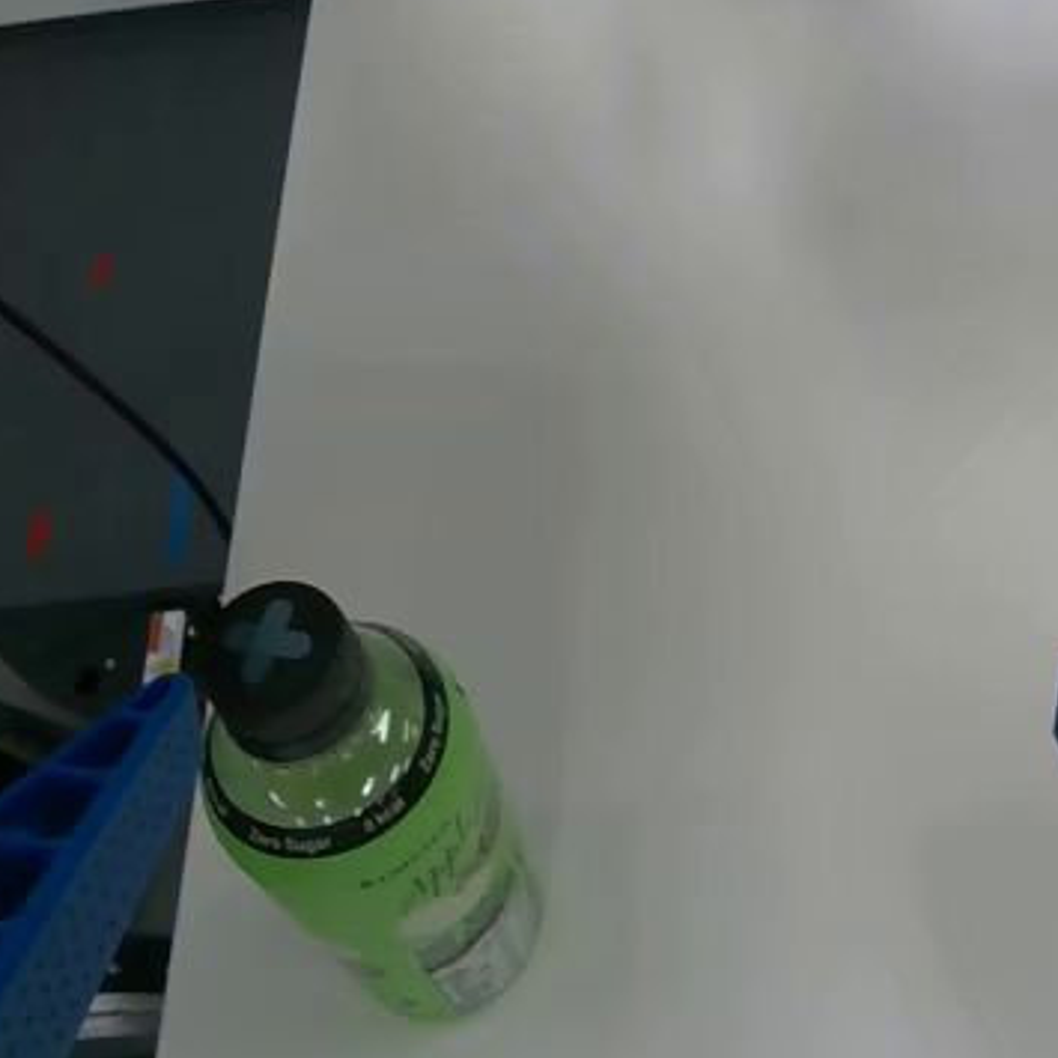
If the image were cropped to keep only x >= width / 2, would the black cap at [281, 669] be cut out?
Options: no | yes
yes
If someone blew on the black cap at [281, 669] from the side facing away from the middle of the photo, which way would it drift in the image, left or right?
Options: left | right
right
Which image half, right or left, should the arm drop a lid in so it shares a side with the bottle at [365, 788]?
Options: right | left
left
